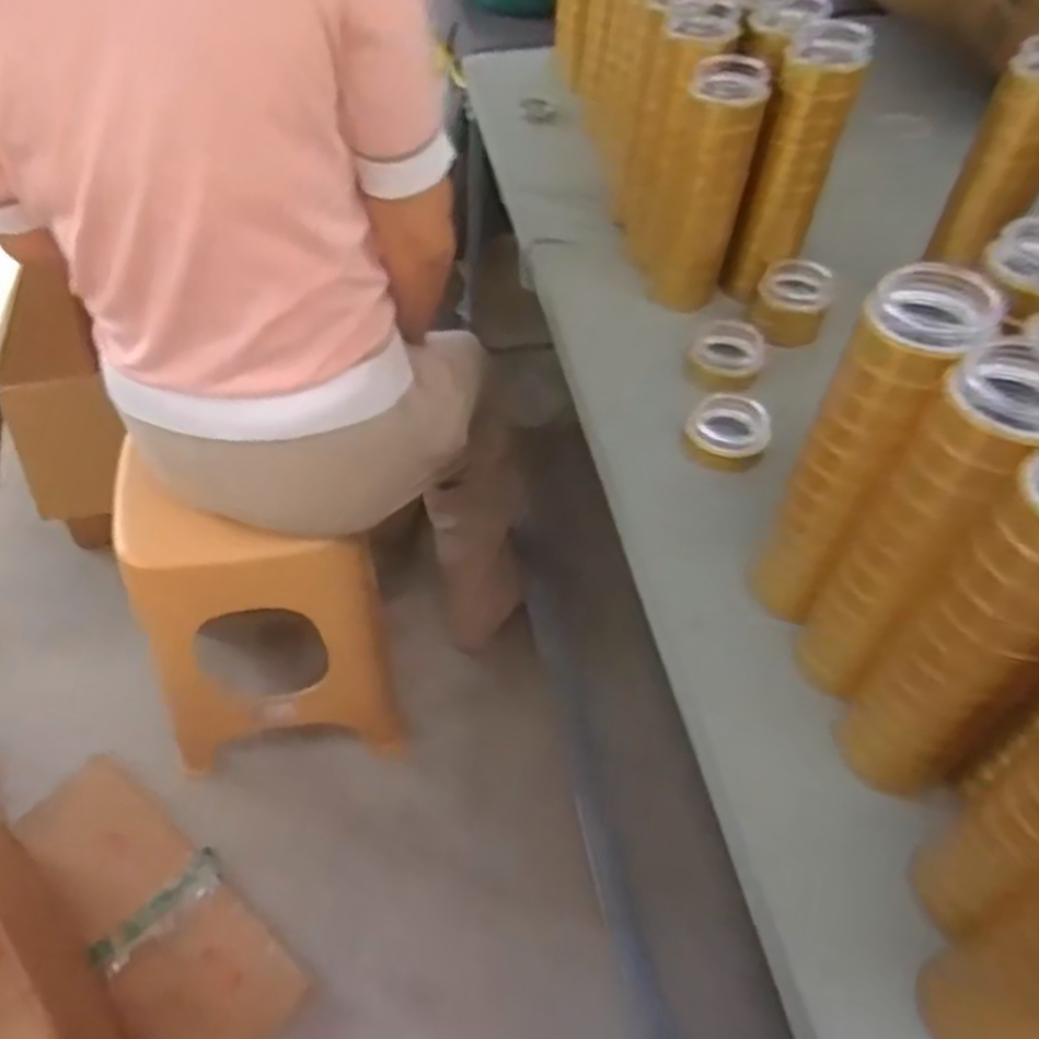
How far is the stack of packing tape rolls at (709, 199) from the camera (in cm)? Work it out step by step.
Opposite edges: (740, 53), (671, 309)
Physical size ≈ 25.5 cm
Size in the image = √((740 − 671)² + (309 − 53)²) = 265 px
Focal length ≈ 860 px
Depth = focal length × physical size ÷ size in the image = 860 × 25.5 ÷ 265 = 82.8 cm
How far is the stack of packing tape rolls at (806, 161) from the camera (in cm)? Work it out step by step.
Opposite edges: (841, 20), (737, 299)
Physical size ≈ 28.3 cm
Size in the image = √((841 − 737)² + (299 − 20)²) = 298 px
Depth = focal length × physical size ÷ size in the image = 860 × 28.3 ÷ 298 = 81.7 cm
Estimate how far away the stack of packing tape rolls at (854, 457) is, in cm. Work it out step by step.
Opposite edges: (977, 272), (756, 596)
Physical size ≈ 25.0 cm
Size in the image = √((977 − 756)² + (596 − 272)²) = 392 px
Depth = focal length × physical size ÷ size in the image = 860 × 25.0 ÷ 392 = 54.8 cm
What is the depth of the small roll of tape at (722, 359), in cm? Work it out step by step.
Opposite edges: (685, 356), (768, 355)
Physical size ≈ 7.8 cm
Size in the image = √((768 − 685)² + (356 − 355)²) = 83 px
Depth = focal length × physical size ÷ size in the image = 860 × 7.8 ÷ 83 = 80.8 cm
